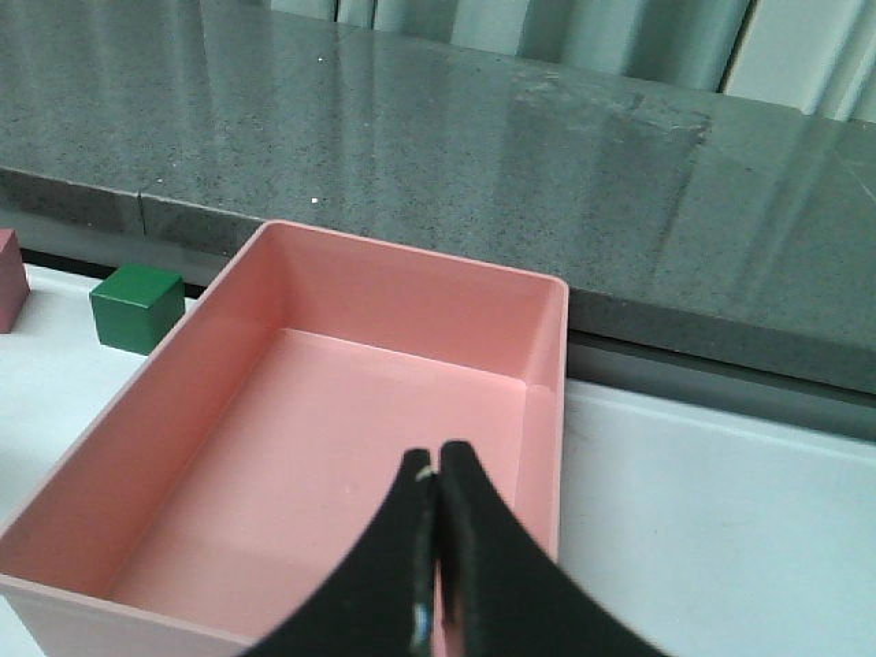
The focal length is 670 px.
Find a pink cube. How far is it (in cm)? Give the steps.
Position in the image: (14, 281)
Opposite edges: (15, 236), (15, 322)
Span in pixels = 322 - 236 = 86 px
True span ≈ 6.8 cm
Depth = focal length · true span / span in pixels = 670 · 6.8 / 86 = 53.0 cm
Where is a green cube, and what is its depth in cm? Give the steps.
Position in the image: (138, 304)
Opposite edges: (126, 349), (145, 266)
Span in pixels = √((145 - 126)² + (349 - 266)²) = 85 px
True span ≈ 6.6 cm
Depth = focal length · true span / span in pixels = 670 · 6.6 / 85 = 52.0 cm
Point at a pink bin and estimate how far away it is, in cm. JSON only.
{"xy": [233, 472], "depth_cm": 43.6}
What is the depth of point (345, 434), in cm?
47.5
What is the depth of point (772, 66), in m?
0.935
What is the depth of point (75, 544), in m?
0.331
